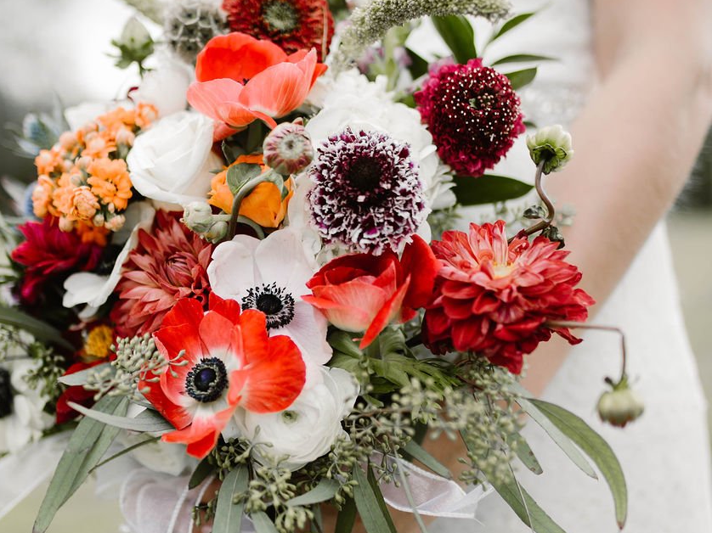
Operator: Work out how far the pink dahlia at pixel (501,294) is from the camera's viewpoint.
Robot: The camera is 729 mm from the pink dahlia at pixel (501,294).
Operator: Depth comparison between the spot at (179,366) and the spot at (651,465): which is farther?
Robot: The spot at (651,465) sits farther back.
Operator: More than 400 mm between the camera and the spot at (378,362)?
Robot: yes
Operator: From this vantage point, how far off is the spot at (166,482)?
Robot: Approximately 890 mm.
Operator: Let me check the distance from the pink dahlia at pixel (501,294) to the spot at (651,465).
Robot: Around 402 mm, point to point.
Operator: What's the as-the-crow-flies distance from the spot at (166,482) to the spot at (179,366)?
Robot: Straight line: 154 mm.
